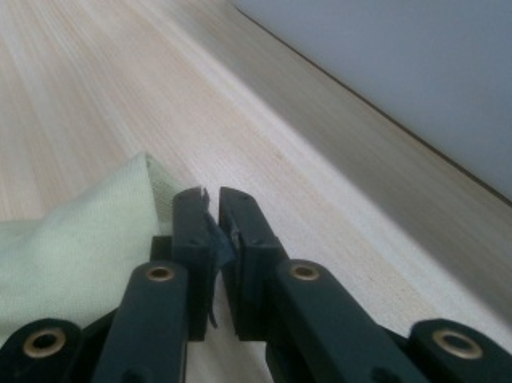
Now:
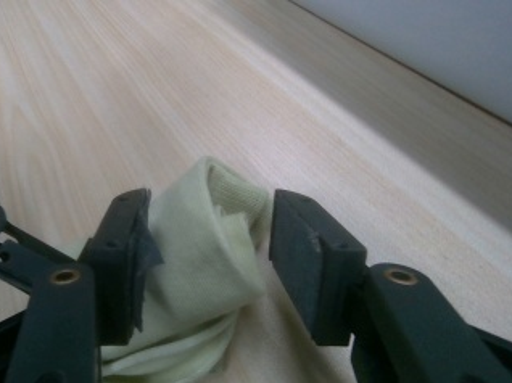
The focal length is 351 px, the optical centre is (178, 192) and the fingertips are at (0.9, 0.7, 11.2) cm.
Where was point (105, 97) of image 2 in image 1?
[47, 90]
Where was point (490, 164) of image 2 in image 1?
[417, 189]
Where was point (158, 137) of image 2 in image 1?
[97, 135]
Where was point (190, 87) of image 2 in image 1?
[137, 88]
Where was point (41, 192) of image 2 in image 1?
out of view
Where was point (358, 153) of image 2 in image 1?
[296, 168]
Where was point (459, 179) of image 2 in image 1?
[389, 201]
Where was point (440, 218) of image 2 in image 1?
[368, 237]
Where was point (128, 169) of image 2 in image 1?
[59, 166]
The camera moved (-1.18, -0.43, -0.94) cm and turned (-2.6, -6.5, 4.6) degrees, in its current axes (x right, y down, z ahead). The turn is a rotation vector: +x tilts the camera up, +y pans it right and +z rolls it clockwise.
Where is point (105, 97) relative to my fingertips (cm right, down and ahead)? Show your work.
Match in image 1: (47, 90)
Lens distortion: small
Without the rotation = (47, 90) rotated by (2.6, 6.5, -4.6) degrees = (81, 86)
Parallax in x = 81 - 105 = -24 px
Pixels from centre = 81 - 178 = -97 px
Depth = (focal length * move right - pixels from centre * move ahead) / parallax = (351 * (-1.18) - (-97) * (-0.94)) / (-24) = (-414.18 - 91.18) / (-24) = -505.36 / (-24) = 21.1 cm
Right of the camera = (x - centre x) * depth / focal length = (105 - 178) * 21.1 / 351 = -4.4 cm
Down from the camera = (y - centre y) * depth / focal length = (97 - 192) * 21.1 / 351 = -5.7 cm
From the fingertips = (right, down, depth) - fingertips = (-4.4, -5.7, 21.1) - (0.9, 0.7, 11.2) = (-5.3, -6.4, 9.9) cm
Between the fingers? no
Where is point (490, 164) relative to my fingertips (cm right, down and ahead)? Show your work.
Match in image 1: (417, 189)
Lens distortion: small
Without the rotation = (417, 189) rotated by (2.6, 6.5, -4.6) degrees = (479, 149)
Parallax in y = 149 - 164 = -15 px
Pixels from centre = 149 - 192 = -43 px
Depth = (focal length * move down - pixels from centre * move ahead) / parallax = (351 * (-0.43) - (-43) * (-0.94)) / (-15) = (-150.93 - 40.42) / (-15) = -191.35 / (-15) = 12.8 cm
Right of the camera = (x - centre x) * depth / focal length = (490 - 178) * 12.8 / 351 = 11.4 cm
Down from the camera = (y - centre y) * depth / focal length = (164 - 192) * 12.8 / 351 = -1.0 cm
From the fingertips = (right, down, depth) - fingertips = (11.4, -1.0, 12.8) - (0.9, 0.7, 11.2) = (10.5, -1.7, 1.6) cm
Between the fingers? no
